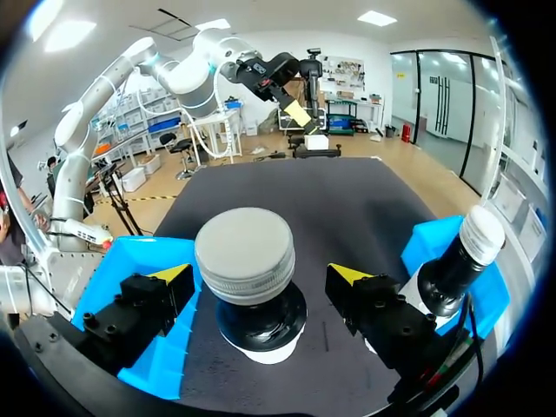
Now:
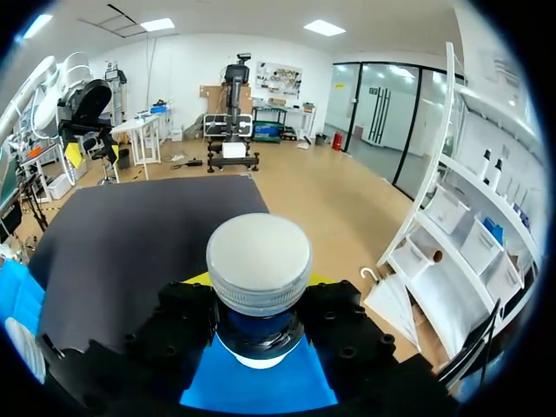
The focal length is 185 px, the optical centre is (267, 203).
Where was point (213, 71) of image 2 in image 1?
hidden
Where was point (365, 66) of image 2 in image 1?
[421, 54]
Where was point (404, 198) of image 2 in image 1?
[469, 190]
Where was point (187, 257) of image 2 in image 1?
[376, 216]
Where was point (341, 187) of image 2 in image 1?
[417, 178]
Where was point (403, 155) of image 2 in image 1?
[468, 146]
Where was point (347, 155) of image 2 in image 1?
[417, 147]
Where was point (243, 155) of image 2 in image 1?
[326, 147]
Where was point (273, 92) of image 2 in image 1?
[340, 85]
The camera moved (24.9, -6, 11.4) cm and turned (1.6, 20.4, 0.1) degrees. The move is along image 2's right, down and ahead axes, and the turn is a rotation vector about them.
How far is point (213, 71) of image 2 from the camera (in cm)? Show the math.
In image 1: hidden, so can't triangulate
Depth ~ 298.6 cm
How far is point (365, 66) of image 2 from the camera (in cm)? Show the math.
In image 1: (421, 54)
Lens distortion: too large to triangulate
Depth ~ 270.5 cm
